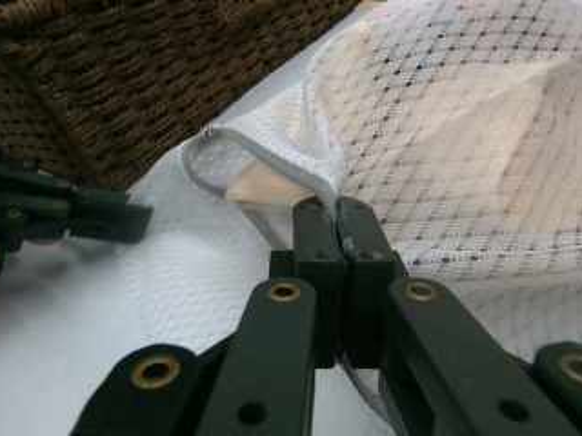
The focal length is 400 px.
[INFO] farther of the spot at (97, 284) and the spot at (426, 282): spot at (97, 284)
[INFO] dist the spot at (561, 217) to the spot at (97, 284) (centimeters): 23.9
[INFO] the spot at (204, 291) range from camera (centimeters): 20.1
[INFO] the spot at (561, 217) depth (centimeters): 17.6
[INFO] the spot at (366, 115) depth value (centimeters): 17.7
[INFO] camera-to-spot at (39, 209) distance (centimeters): 19.5
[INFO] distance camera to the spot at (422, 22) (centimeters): 17.4
